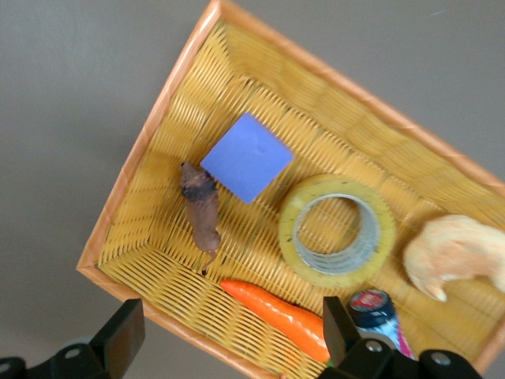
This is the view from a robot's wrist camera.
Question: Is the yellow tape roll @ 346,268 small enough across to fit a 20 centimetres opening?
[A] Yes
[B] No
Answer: [A]

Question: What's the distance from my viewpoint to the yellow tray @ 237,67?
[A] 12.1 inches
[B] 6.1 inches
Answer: [A]

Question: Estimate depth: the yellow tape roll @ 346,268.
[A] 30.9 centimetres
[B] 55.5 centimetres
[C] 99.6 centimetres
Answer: [A]

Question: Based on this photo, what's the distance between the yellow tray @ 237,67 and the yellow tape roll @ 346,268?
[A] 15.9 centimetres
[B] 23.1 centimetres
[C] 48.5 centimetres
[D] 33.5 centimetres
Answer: [B]

